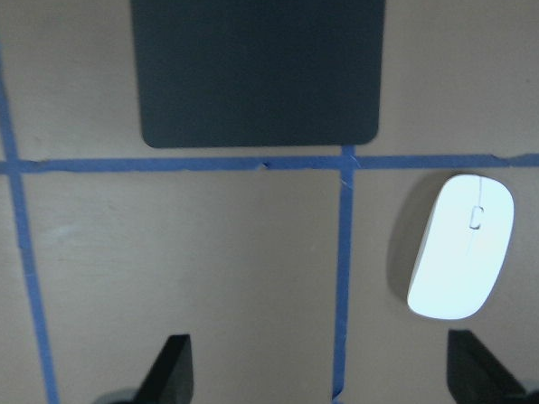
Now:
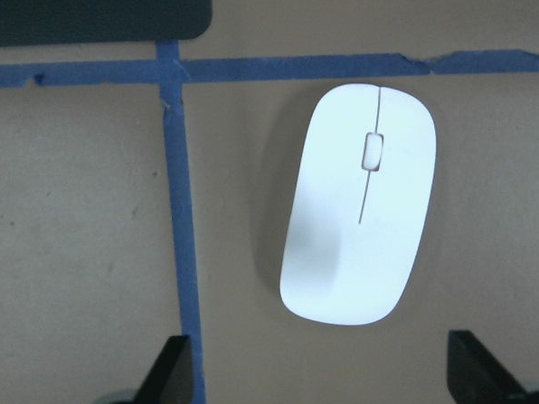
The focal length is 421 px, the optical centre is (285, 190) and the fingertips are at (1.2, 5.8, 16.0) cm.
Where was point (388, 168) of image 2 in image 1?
[485, 227]
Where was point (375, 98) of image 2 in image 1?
[478, 184]
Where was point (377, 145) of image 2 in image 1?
[479, 214]
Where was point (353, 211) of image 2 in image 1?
[462, 252]
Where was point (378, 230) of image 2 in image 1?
[474, 263]
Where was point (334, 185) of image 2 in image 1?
[451, 237]
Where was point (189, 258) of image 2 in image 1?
[345, 275]
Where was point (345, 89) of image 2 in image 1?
[460, 178]
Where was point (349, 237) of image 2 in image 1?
[457, 267]
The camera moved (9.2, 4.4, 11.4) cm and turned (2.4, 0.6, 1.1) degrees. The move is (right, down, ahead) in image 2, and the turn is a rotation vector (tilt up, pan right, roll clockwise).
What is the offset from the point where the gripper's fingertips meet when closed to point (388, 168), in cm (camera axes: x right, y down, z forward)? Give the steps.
Match in image 1: (485, 227)
Lens distortion: small
Corrected for the turn = (485, 227) rotated by (-2.4, -0.6, -1.1) degrees = (481, 241)
Disparity in x = 481 - 388 = 93 px
Pixels from centre = 481 - 285 = 196 px
Depth = (focal length · move right - pixels from centre · move ahead) / disparity = (421 · 9.2 - 196 · 11.4) / 93 = (3873.2 - 2234.4) / 93 = 1638.8 / 93 = 17.6 cm
Right of the camera = (x - centre x) · depth / focal length = (388 - 285) · 17.6 / 421 = 4.3 cm
Down from the camera = (y - centre y) · depth / focal length = (168 - 190) · 17.6 / 421 = -0.9 cm
From the fingertips = (right, down, depth) - fingertips = (4.3, -0.9, 17.6) - (1.2, 5.8, 16.0) = (3.1, -6.7, 1.6) cm
Between the fingers? no
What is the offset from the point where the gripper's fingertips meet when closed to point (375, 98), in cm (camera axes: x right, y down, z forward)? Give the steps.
Match in image 1: (478, 184)
Lens distortion: small
Corrected for the turn = (478, 184) rotated by (-2.4, -0.6, -1.1) degrees = (473, 198)
Disparity in y = 198 - 98 = 100 px
Pixels from centre = 198 - 190 = 8 px
Depth = (focal length · move down - pixels from centre · move ahead) / disparity = (421 · 4.4 - 8 · 11.4) / 100 = (1852.4 - 91.2) / 100 = 1761.2 / 100 = 17.6 cm
Right of the camera = (x - centre x) · depth / focal length = (375 - 285) · 17.6 / 421 = 3.8 cm
Down from the camera = (y - centre y) · depth / focal length = (98 - 190) · 17.6 / 421 = -3.8 cm
From the fingertips = (right, down, depth) - fingertips = (3.8, -3.8, 17.6) - (1.2, 5.8, 16.0) = (2.6, -9.6, 1.6) cm
Between the fingers? no
